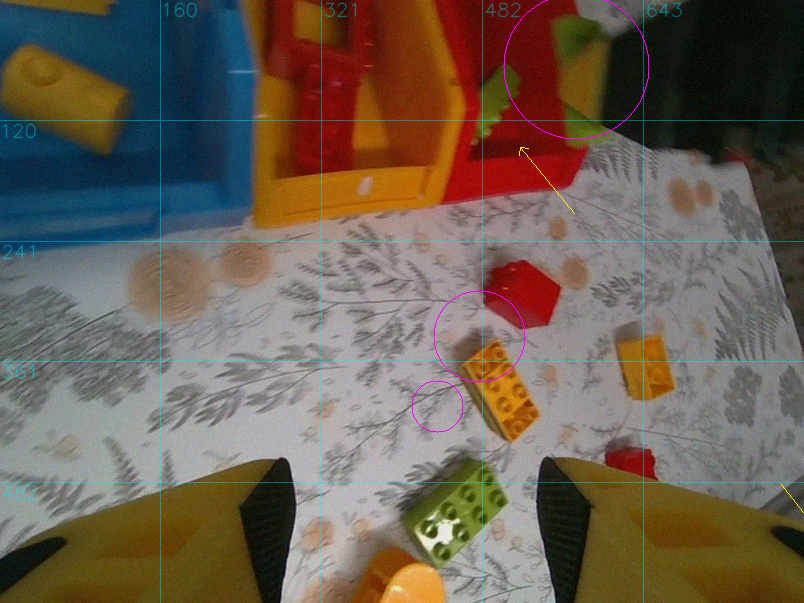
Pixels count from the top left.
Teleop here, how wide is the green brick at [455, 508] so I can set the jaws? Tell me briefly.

My estimate is 37 mm.

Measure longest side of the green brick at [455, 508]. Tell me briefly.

64 mm end to end.

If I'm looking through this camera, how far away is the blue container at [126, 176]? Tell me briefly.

It's 262 mm away.

